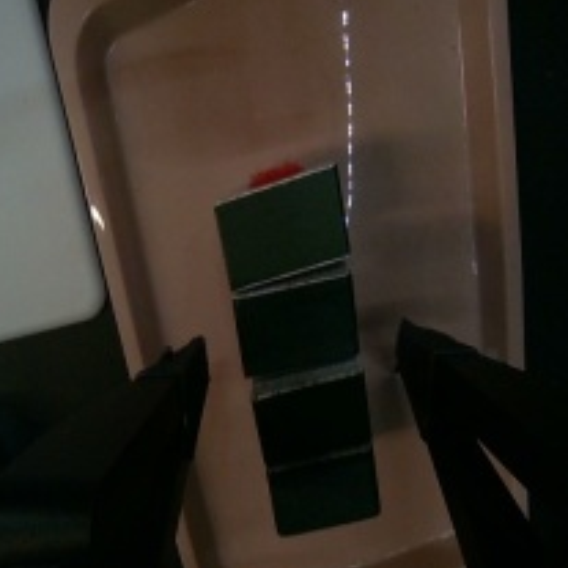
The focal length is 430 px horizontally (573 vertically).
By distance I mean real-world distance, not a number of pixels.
1. What distance separates the spot at pixel (344,163) from the spot at pixel (58,305)? Use a full sentence.
The distance from the spot at pixel (344,163) to the spot at pixel (58,305) is 125 mm.
2. How far does the spot at pixel (9,234) lie from the point of view of this shot? Use a full sentence.
The spot at pixel (9,234) is at a depth of 171 mm.
3. Range to the pink tray at (423,116)? Use a full sentence.
The camera depth at the pink tray at (423,116) is 169 mm.
